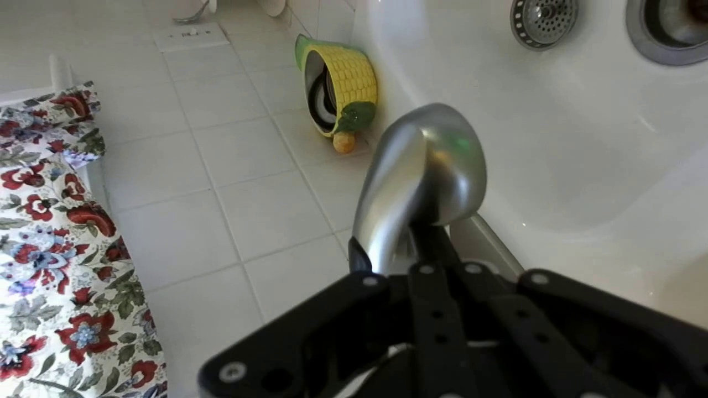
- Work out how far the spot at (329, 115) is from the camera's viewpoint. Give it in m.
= 0.564
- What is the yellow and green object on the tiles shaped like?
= An ear of corn
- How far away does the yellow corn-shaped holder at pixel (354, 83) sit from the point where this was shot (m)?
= 0.506
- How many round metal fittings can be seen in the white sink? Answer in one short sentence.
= There are two round metal fittings in the sink.
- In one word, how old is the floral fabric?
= Unknown
